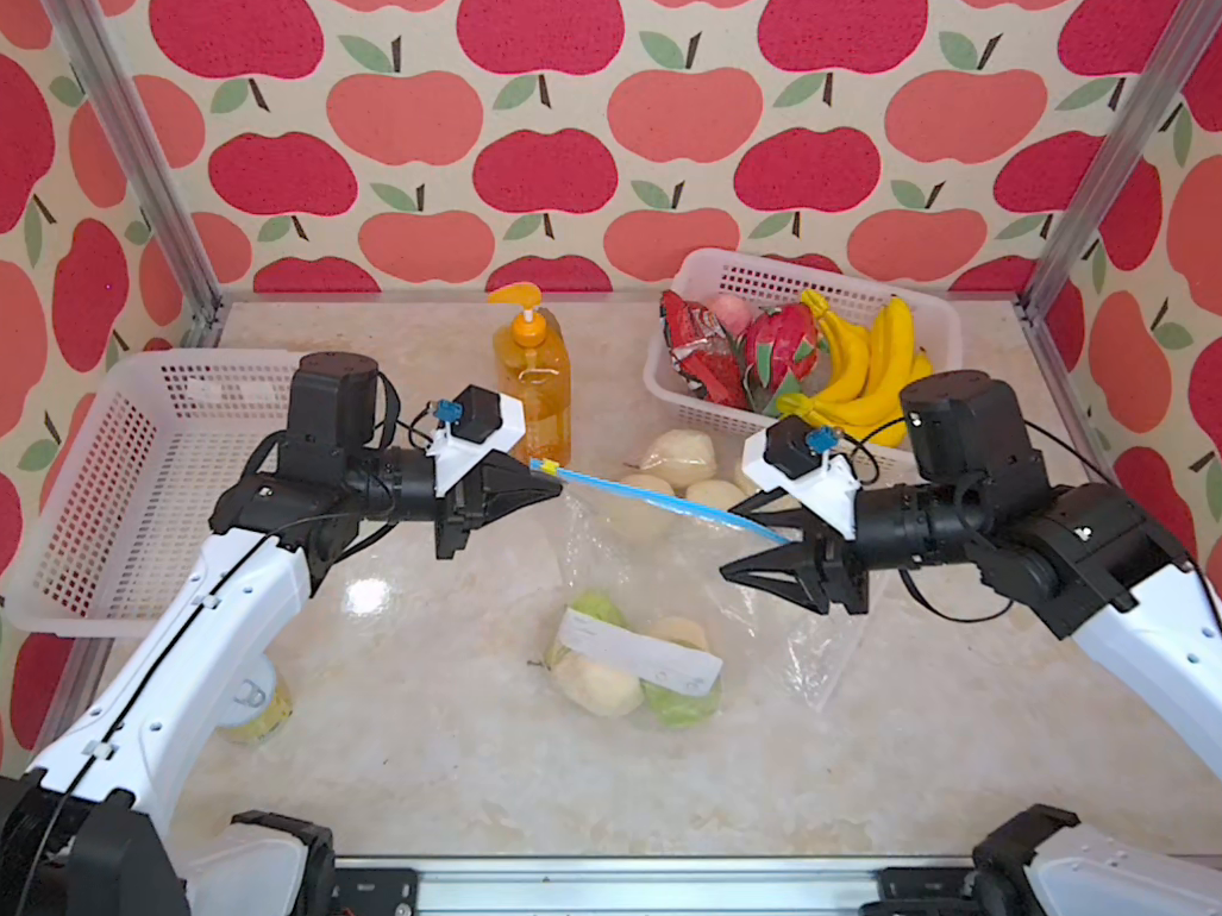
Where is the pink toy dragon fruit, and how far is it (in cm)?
(785, 353), 106.6 cm
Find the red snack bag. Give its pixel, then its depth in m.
(697, 345), 1.016 m
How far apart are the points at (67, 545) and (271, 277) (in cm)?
47.6
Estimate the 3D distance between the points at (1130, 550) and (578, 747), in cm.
53.8
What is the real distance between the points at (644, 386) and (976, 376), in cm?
47.6
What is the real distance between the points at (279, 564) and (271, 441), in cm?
11.6
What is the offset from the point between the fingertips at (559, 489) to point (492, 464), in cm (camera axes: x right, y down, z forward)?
-5.2, -2.4, -3.5
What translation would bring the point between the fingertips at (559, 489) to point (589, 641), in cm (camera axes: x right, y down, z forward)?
2.5, 13.2, 2.1
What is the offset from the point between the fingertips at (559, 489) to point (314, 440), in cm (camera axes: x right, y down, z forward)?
-17.2, -4.7, -9.9
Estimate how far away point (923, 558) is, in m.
0.586
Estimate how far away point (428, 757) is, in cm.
84.5
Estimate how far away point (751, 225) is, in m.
1.191
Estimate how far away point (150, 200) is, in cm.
110.7
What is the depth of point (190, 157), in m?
1.095
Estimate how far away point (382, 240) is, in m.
1.204
